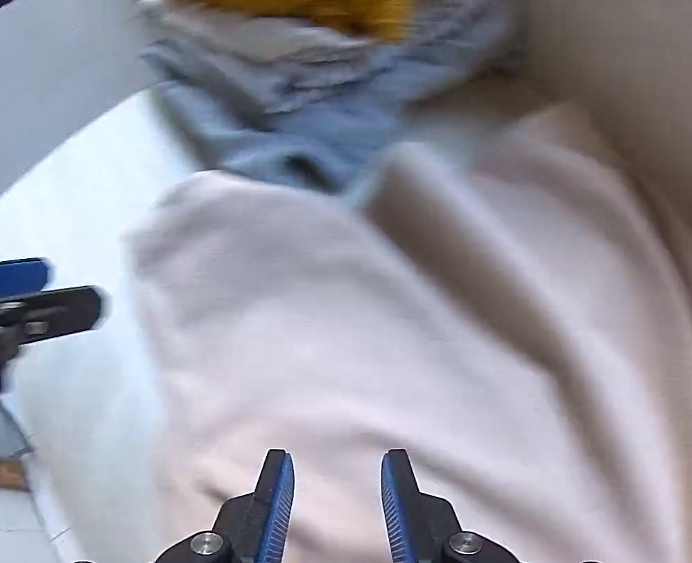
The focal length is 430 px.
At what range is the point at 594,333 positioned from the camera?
173 millimetres

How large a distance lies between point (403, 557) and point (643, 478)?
143mm

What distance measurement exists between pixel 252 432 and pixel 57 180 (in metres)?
0.22

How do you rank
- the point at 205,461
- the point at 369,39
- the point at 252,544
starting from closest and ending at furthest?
the point at 252,544, the point at 205,461, the point at 369,39

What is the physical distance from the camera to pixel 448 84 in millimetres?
259

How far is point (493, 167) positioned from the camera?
0.729ft

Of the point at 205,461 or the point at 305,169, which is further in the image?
the point at 305,169

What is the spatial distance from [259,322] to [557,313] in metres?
0.13

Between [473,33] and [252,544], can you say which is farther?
[473,33]

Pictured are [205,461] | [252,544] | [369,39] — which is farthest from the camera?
[369,39]

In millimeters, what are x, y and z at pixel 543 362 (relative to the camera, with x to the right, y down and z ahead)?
(86, 32, 169)

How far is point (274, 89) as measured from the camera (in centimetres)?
21.3

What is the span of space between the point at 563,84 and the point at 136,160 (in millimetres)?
276

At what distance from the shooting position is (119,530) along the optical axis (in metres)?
0.14

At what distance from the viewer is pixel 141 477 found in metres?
0.16

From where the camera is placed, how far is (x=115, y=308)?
196mm

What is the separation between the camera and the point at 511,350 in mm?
175

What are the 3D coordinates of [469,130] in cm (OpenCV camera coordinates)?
(7.3, -9.3, 23.9)

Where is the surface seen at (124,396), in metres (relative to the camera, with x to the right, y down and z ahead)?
(-0.104, 0.050, 0.175)

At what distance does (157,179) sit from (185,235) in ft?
0.24

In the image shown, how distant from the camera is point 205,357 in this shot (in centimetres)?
16.8

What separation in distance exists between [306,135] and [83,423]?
0.19 metres

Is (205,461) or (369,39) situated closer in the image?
(205,461)
